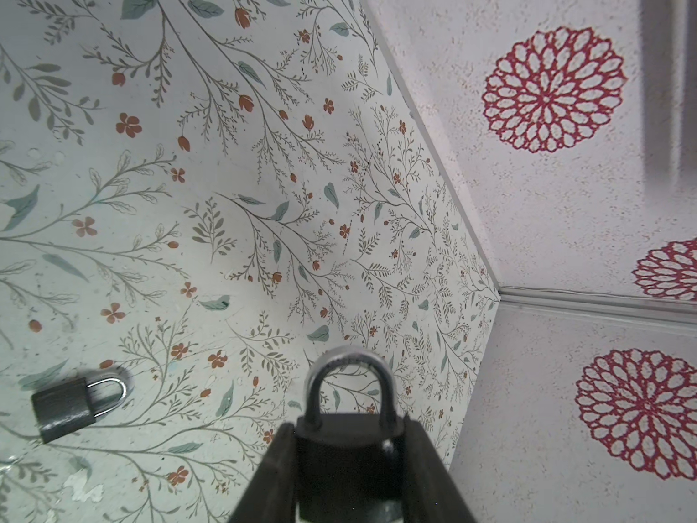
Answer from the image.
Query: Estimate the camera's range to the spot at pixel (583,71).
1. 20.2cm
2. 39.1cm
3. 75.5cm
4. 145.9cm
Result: 2. 39.1cm
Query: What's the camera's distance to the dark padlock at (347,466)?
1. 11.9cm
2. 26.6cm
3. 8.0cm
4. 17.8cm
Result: 3. 8.0cm
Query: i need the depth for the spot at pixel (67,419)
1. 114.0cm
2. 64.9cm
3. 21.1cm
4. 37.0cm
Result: 3. 21.1cm
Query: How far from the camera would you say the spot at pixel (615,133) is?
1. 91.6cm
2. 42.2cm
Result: 2. 42.2cm
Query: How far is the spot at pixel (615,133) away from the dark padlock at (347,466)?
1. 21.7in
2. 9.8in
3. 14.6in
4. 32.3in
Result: 1. 21.7in
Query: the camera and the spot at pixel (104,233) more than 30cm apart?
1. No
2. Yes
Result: 1. No
